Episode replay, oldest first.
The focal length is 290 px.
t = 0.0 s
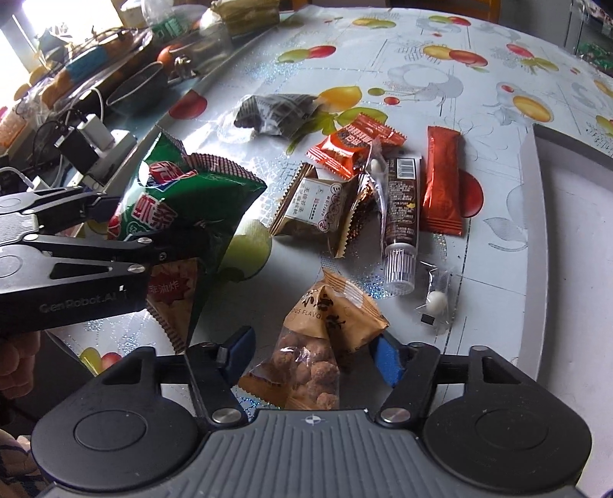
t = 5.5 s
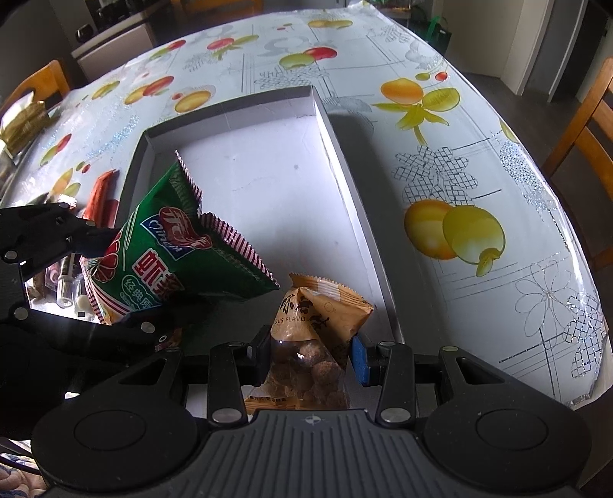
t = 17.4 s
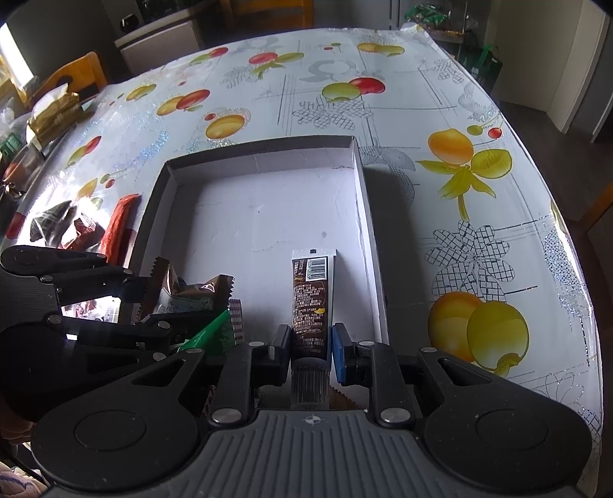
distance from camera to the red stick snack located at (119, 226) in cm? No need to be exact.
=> Approx. 27 cm.
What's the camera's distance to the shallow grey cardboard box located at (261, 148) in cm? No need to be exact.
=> Approx. 26 cm.
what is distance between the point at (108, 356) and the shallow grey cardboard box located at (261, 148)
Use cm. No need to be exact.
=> Approx. 23 cm.
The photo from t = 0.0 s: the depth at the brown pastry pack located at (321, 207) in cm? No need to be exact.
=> Approx. 19 cm.
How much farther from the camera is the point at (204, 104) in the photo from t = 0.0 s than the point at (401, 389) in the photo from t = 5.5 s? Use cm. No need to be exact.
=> 27 cm.
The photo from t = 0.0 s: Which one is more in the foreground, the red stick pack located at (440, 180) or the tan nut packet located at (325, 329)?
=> The tan nut packet.
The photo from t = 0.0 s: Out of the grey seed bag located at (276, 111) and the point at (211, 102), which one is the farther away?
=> The point at (211, 102).
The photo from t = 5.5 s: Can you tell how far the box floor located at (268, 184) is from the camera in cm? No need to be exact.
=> Approx. 25 cm.
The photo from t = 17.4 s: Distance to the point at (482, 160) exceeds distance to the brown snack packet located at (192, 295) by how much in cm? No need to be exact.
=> Approx. 8 cm.
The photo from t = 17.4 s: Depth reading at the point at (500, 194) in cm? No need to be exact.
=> Approx. 23 cm.
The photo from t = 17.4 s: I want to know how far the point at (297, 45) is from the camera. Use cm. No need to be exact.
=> Approx. 46 cm.
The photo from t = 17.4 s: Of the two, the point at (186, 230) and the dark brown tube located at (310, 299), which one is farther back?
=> The point at (186, 230).
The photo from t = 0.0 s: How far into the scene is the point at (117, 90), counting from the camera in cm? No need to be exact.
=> Approx. 39 cm.
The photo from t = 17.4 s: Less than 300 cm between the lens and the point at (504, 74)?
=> Yes.
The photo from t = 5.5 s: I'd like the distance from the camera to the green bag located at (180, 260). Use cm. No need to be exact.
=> Approx. 14 cm.
